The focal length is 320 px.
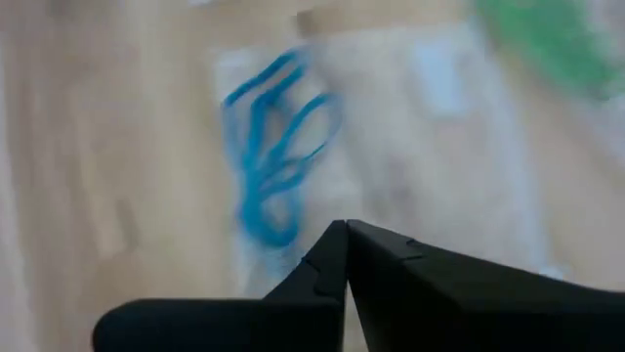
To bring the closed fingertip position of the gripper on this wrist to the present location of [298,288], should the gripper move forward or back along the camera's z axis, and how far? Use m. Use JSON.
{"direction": "back", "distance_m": 0.049}

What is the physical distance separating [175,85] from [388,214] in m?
0.135

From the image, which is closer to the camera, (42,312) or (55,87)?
(42,312)

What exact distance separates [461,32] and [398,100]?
5.8cm

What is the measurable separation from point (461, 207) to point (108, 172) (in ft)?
0.607

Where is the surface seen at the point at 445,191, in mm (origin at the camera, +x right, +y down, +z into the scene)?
(69, 7, 165)

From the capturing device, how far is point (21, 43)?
0.589ft

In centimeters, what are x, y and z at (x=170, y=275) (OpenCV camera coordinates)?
(-7.1, 4.8, 15.5)

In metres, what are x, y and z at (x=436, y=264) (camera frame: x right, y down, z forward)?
(0.027, 0.019, 0.069)

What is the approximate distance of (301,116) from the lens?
172 millimetres

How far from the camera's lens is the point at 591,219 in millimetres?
163

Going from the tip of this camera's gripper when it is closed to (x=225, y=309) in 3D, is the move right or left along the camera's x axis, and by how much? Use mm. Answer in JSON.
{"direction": "left", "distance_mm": 20}

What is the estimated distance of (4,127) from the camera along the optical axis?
16.9cm

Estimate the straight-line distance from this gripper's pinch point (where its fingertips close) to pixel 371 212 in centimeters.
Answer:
5.7

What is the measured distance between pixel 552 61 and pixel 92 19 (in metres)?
0.267

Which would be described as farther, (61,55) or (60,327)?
(61,55)

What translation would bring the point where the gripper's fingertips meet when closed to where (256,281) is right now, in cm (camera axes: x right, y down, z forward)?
(-3.9, 3.2, 4.6)

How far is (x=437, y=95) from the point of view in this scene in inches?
6.93

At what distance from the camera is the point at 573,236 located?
0.161 meters

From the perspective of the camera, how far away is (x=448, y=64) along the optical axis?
18.0 cm

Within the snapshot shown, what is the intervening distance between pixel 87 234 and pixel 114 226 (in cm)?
1.4

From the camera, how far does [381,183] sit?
0.166 m

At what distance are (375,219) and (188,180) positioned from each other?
0.323ft

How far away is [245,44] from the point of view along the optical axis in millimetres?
181

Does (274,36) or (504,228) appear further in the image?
(274,36)
